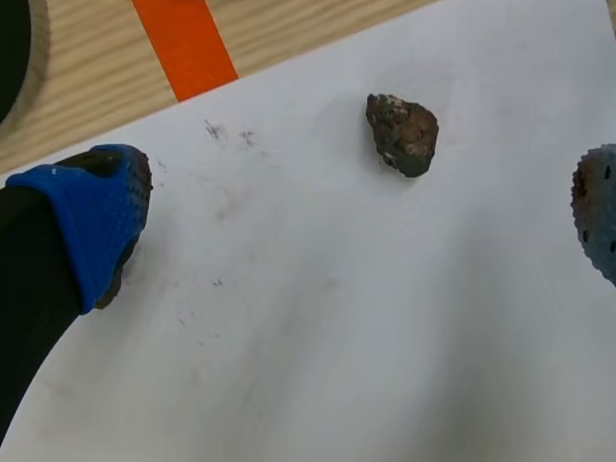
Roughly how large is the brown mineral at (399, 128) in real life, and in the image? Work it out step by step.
Actual span ≈ 2.1 cm
Endpoints: (393, 168), (405, 100)
Span in the image = √((405 - 393)² + (168 - 100)²) = 69 px
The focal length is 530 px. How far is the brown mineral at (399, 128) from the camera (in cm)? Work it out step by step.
Depth = focal length · actual span / span in the image = 530 · 2.1 / 69 = 16.1 cm
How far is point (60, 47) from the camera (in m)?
0.15
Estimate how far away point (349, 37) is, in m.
0.16
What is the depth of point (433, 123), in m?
0.15
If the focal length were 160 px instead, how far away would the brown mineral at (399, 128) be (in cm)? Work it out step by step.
Depth = focal length · actual span / span in the image = 160 · 2.1 / 69 = 4.9 cm
